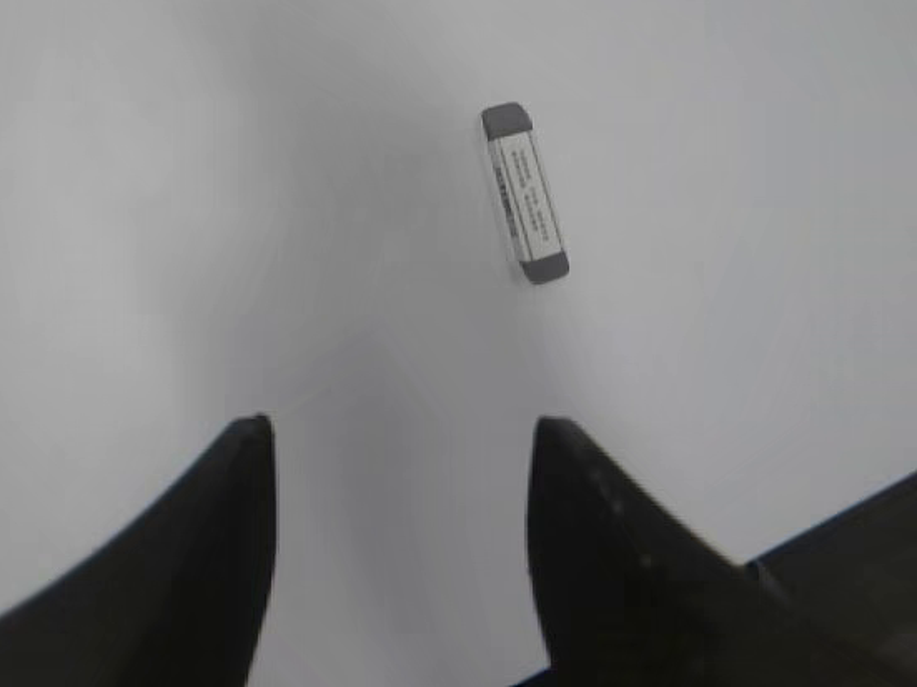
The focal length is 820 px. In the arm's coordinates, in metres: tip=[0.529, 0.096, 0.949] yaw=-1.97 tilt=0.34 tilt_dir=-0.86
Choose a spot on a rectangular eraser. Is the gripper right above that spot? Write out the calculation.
Rectangular eraser: pixel (508, 125)
Spot straight below the gripper: (319, 324)
Gap right in the image ≈ 0.067 m
Gap up in the image ≈ 0.072 m
Image right, in the arm's axes = (cos(yaw), sin(yaw)) = (cos(-1.97), sin(-1.97)) = (-0.389, -0.921)
Image up, in the arm's axes = (-sin(yaw), cos(yaw)) = (0.921, -0.389)
Move = gap right × image right + gap up × image up = 0.067 × (-0.389, -0.921) + 0.072 × (0.921, -0.389) = (0.040, -0.090) m
Target = tip + move = (0.529, 0.096) + (0.040, -0.090) = (0.569, 0.006) m
Distance to move = √(0.040² + (-0.090)²) = 0.098 m
Lined up (within 0.02 m)? 0.098 ≥ 0.02, so no
